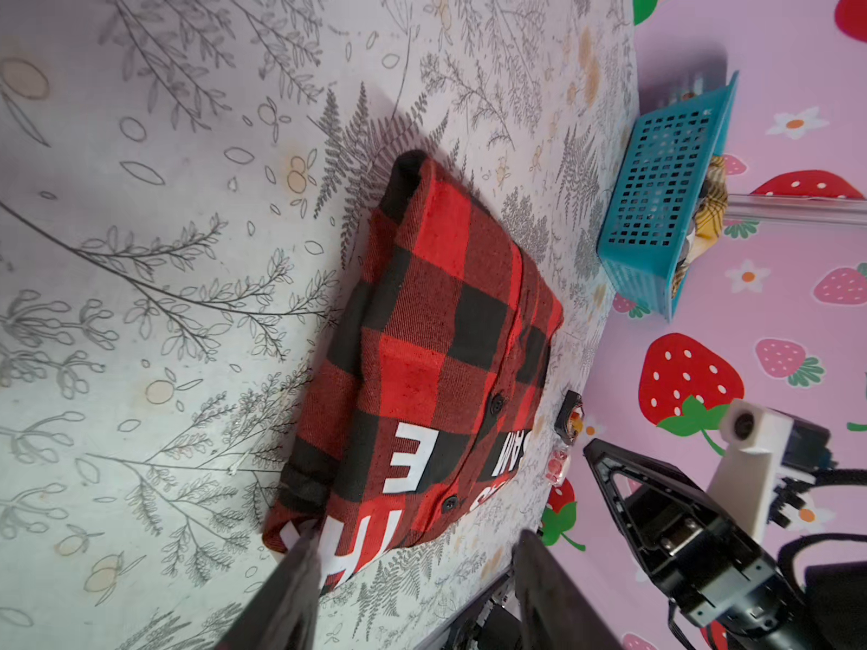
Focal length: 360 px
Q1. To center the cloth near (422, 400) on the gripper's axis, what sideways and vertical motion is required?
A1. right 0.001m and down 0.025m

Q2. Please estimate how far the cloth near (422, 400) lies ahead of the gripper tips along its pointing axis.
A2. 0.093m

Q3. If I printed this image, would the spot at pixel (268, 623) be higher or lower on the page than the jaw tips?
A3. lower

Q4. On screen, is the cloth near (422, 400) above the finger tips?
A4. yes

